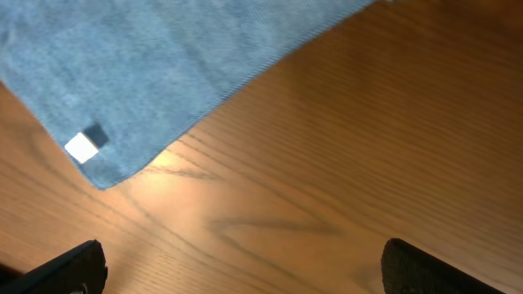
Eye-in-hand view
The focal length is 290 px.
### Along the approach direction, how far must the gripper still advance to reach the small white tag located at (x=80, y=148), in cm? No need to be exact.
About 16cm along the axis.

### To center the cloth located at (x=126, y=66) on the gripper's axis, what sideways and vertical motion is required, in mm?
It's 88mm to the left and 43mm up in the gripper's frame.

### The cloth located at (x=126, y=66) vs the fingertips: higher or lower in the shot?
In the shot, the cloth located at (x=126, y=66) appears higher than the fingertips.

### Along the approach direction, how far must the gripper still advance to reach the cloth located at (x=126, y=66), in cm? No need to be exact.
16cm forward.

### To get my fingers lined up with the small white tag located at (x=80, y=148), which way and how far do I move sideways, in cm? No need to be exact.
That's 14cm to the left.

